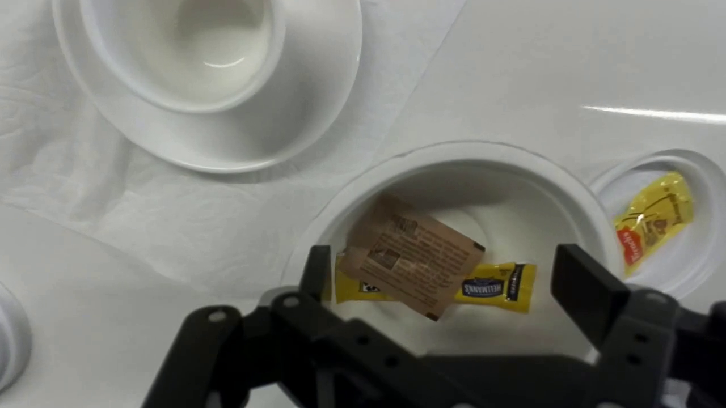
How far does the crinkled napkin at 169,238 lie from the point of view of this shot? I'd say 21.0 cm.
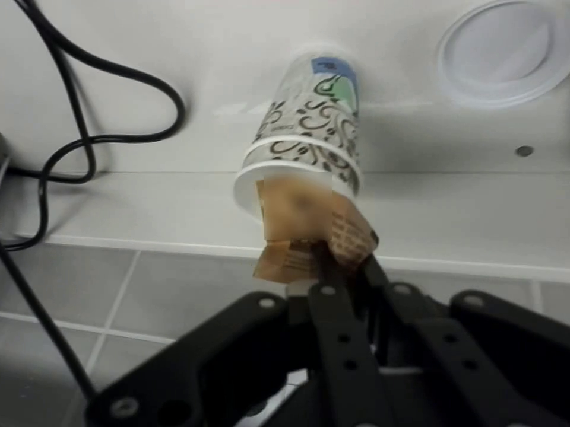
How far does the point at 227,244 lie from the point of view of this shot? I'd say 46.0 cm.
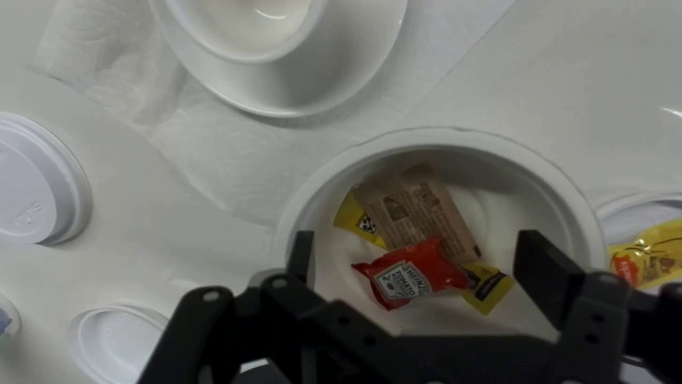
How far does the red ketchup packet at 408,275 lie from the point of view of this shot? I'd say 21.9 cm.
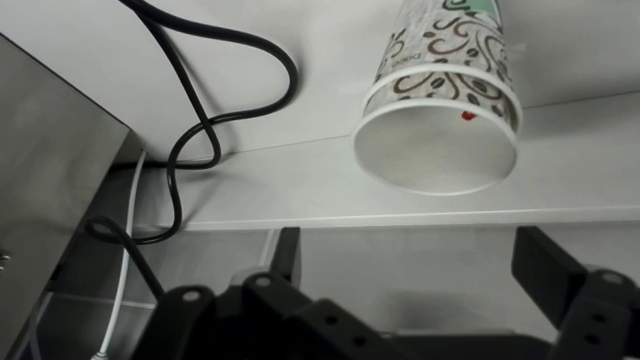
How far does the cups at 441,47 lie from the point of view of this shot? I'd say 20.3 cm.
